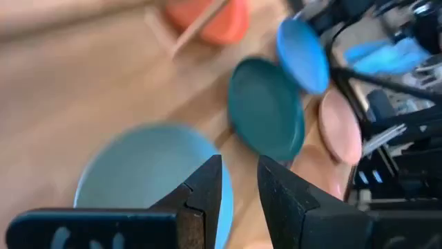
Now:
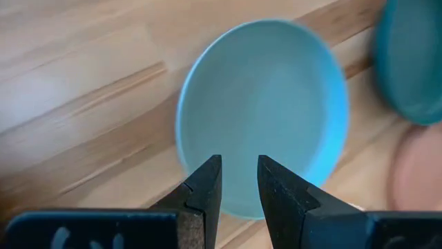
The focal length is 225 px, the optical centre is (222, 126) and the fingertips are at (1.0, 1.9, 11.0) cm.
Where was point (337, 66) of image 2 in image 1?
[206, 143]
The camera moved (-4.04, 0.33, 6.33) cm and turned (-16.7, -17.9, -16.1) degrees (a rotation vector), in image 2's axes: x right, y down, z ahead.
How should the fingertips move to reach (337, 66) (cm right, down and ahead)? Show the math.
Same point in image 1: (206, 143)
Lens distortion: small
With the camera's turn undone = (206, 143) rotated by (16.7, 17.9, 16.1) degrees = (283, 81)
Parallax in x = 283 − 337 = -54 px
Pixels from centre = 283 − 222 = 61 px
Depth = (focal length × move right − pixels from centre × move ahead) ÷ parallax = (225 × (-4.04) − 61 × 6.33) ÷ (-54) = (-909 − 386.13) ÷ (-54) = -1295.13 ÷ (-54) = 24.0 cm
Right of the camera ≈ 12.4 cm
Down from the camera ≈ -6.5 cm
From the fingertips = (right, down, depth) − fingertips = (12.4, -6.5, 24.0) − (1.0, 1.9, 11.0) = (11.4, -8.4, 13.0) cm
Between the fingers? no
